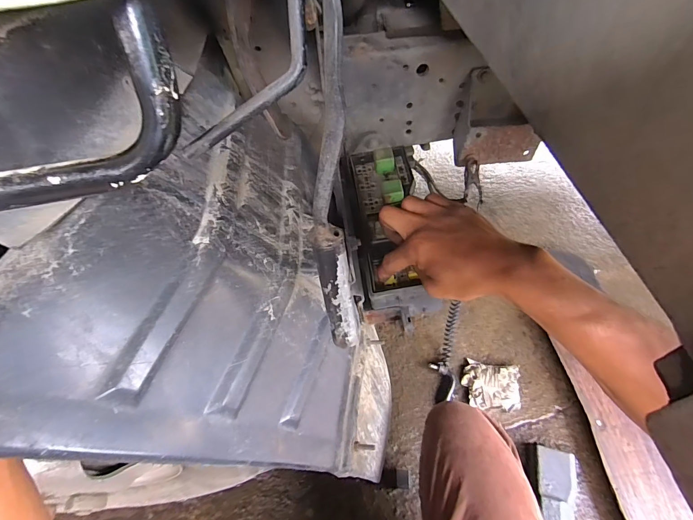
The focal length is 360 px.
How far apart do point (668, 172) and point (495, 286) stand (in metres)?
0.187

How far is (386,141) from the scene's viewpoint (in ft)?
2.051

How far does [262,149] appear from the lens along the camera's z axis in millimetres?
357

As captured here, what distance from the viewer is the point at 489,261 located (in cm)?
30.5

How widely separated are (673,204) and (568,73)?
3.35 inches

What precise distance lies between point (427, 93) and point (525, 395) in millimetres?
743

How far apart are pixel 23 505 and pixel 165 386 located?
10.4cm

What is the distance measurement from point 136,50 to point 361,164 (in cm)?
44.6

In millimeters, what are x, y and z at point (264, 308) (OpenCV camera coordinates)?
(-65, 39, 287)

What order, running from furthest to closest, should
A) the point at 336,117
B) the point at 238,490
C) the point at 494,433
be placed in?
the point at 238,490 > the point at 494,433 > the point at 336,117

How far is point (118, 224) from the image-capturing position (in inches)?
8.55

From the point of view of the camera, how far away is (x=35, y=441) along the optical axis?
185 mm

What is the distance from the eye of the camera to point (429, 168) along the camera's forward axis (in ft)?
4.974

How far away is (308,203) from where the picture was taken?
39.5 centimetres

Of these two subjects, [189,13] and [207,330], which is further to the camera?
[189,13]

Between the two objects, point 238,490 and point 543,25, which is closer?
point 543,25

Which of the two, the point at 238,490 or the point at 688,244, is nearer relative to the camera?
the point at 688,244

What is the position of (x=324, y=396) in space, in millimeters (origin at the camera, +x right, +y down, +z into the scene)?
(-21, 138, 359)

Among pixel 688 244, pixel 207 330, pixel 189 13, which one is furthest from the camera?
pixel 189 13

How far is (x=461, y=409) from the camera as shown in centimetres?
58.6

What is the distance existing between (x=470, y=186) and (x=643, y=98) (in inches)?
20.07

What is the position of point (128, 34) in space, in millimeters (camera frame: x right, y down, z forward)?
(-62, -64, 105)

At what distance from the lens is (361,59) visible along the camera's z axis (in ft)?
1.755
